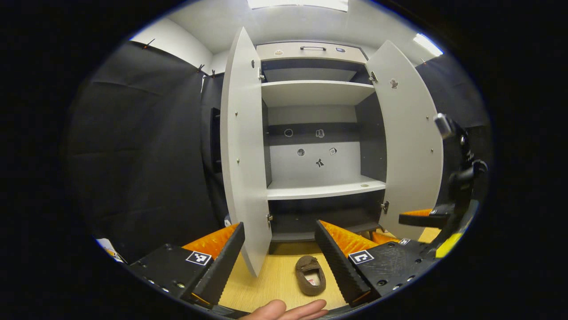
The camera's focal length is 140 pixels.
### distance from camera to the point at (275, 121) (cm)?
73.5 cm

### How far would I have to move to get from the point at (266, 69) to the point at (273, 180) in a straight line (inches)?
26.0 in

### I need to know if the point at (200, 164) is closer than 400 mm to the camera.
No

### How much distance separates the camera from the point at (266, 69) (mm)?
576 mm

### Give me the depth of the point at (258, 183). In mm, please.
371 mm

